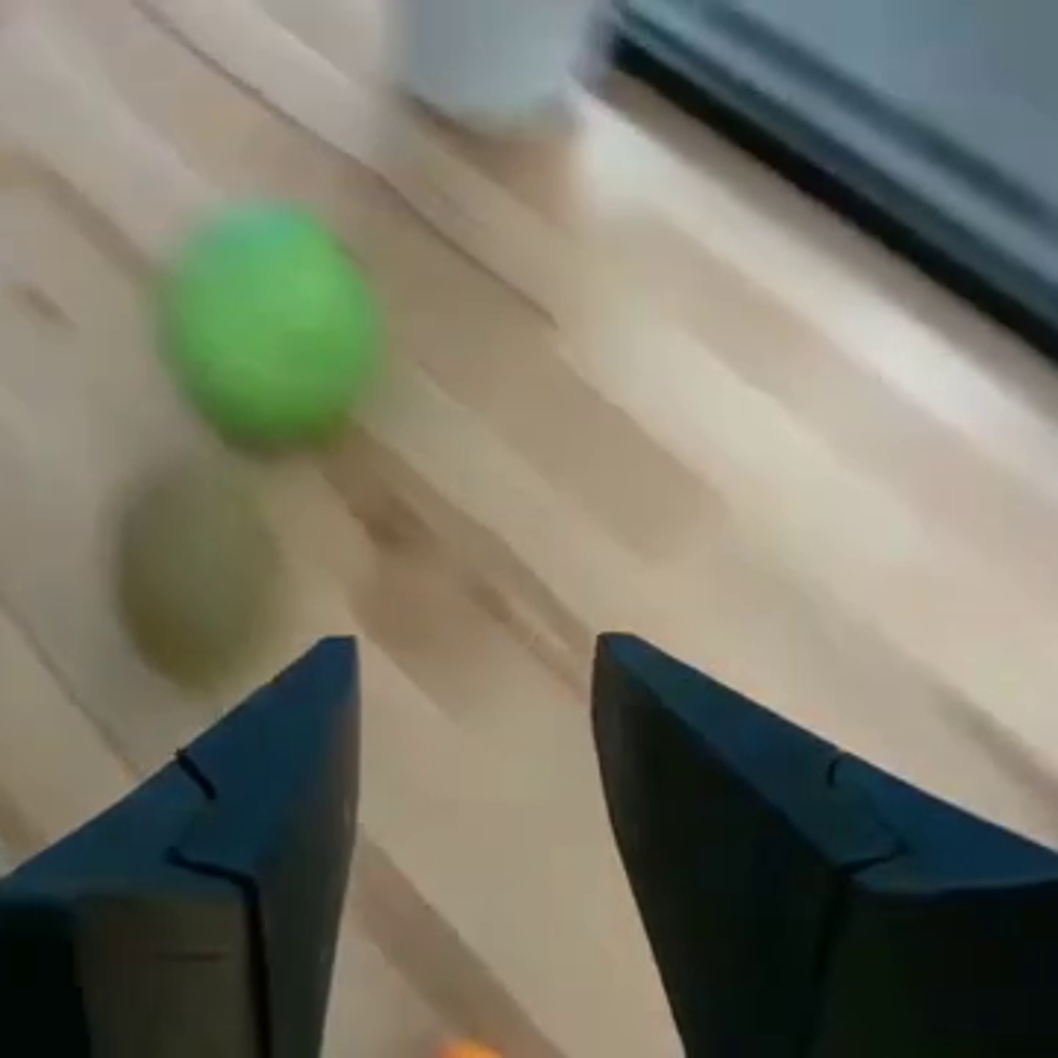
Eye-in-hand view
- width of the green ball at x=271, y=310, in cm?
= 7.0
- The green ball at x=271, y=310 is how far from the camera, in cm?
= 30.6
